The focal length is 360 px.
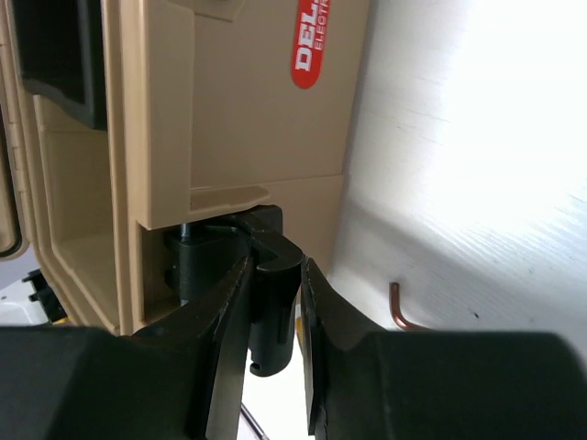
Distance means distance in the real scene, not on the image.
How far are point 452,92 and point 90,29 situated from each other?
19.2cm

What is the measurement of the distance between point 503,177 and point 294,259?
14.1 cm

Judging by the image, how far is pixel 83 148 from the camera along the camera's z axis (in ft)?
1.090

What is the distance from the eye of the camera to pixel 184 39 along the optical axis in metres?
0.128

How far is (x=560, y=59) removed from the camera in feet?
0.574

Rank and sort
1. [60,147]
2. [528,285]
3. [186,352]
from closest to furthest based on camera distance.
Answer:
[186,352], [528,285], [60,147]

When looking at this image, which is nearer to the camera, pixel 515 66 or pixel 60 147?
pixel 515 66

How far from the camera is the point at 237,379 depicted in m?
0.104

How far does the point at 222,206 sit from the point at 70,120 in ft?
0.783

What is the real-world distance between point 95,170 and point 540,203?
360 millimetres

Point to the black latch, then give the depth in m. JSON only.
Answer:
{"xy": [261, 230], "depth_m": 0.157}

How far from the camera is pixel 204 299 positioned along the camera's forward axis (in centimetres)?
9.7

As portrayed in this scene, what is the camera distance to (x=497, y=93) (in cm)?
19.7

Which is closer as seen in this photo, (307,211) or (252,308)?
(252,308)

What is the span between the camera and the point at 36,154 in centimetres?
30.3

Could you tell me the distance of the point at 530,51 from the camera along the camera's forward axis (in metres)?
0.183

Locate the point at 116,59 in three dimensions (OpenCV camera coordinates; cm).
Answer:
(-6.5, -6.1, 13.0)

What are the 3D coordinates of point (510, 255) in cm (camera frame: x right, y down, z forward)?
(12.5, 1.7, 20.6)
